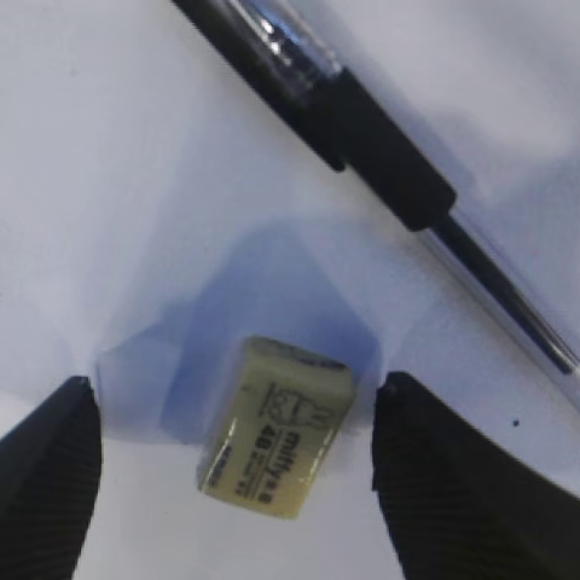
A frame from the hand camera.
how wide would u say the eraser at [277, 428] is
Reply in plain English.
Maybe 0.021 meters.
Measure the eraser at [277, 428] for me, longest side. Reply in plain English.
Approximately 0.034 meters.
